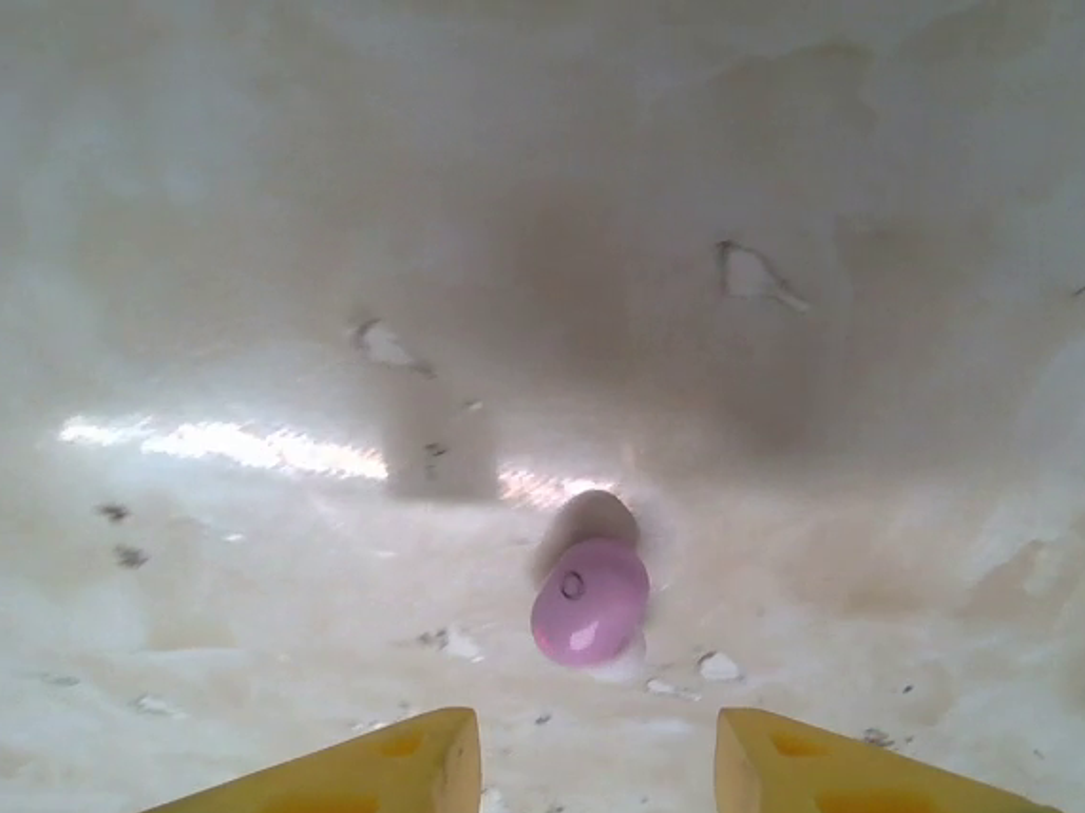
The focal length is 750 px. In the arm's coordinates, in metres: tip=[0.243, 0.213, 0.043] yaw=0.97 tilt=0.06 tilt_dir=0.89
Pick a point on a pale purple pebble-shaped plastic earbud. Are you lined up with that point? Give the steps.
Pale purple pebble-shaped plastic earbud: at (593, 601)
Where the gripper would land: (590, 631)
Gap right in the image ≈ 0.001 m
Gap up in the image ≈ 0.004 m
Image right, in the arm's axes = (cos(yaw), sin(yaw)) = (cos(0.97), sin(0.97)) = (0.565, 0.825)
Image up, in the arm's axes = (-sin(yaw), cos(yaw)) = (-0.825, 0.565)
Move = gap right × image right + gap up × image up = 0.001 × (0.565, 0.825) + 0.004 × (-0.825, 0.565) = (-0.003, 0.003) m
New position = tip + move = (0.243, 0.213) + (-0.003, 0.003) = (0.240, 0.216) m
Length of the move = √((-0.003)² + 0.003²) = 0.004 m
Lined up (within 0.02 m)? 0.004 < 0.02, so yes
